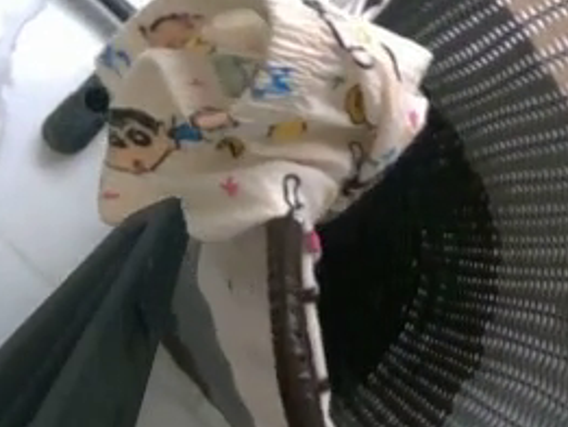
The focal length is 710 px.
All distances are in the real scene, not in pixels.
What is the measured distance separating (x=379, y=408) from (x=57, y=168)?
0.397 m

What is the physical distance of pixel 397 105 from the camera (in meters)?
0.274

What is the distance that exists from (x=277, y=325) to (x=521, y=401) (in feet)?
1.382

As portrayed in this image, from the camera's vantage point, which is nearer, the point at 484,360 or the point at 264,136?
the point at 264,136

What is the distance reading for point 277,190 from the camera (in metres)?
0.266

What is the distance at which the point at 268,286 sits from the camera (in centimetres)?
26.8

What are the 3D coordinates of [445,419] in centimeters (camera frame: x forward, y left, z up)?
(66.2, -15.6, -19.9)

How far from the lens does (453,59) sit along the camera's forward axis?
0.598 m

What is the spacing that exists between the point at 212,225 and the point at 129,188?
54 millimetres

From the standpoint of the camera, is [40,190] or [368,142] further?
[40,190]

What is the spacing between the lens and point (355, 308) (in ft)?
2.464

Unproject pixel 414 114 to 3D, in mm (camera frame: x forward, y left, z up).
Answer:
(290, -55, 41)

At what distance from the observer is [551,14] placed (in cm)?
49.4

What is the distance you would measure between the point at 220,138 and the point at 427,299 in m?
0.519

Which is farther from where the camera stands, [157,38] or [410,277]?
[410,277]

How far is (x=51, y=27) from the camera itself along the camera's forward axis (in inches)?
27.40

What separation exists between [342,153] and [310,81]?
3.4 centimetres

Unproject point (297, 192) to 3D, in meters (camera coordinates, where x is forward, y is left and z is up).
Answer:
(0.270, -0.006, 0.008)

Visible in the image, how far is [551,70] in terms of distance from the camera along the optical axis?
0.526 m

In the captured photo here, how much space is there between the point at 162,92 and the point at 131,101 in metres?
0.018

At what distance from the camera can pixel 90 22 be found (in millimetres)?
709
